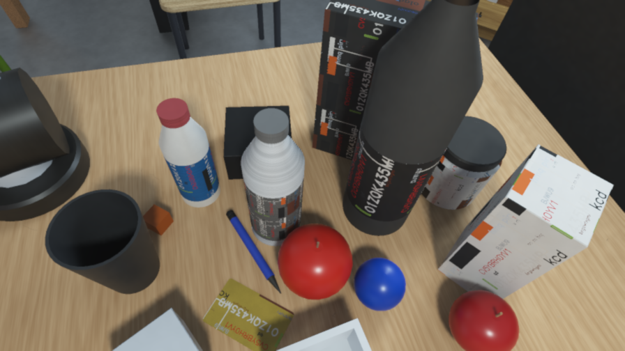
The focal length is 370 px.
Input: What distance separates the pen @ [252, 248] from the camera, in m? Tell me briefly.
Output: 0.445 m, roughly.
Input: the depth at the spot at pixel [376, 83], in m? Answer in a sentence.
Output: That's 0.313 m.
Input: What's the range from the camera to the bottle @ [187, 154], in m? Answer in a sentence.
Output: It's 0.396 m away.
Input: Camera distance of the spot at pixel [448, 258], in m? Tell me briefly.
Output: Roughly 0.425 m.
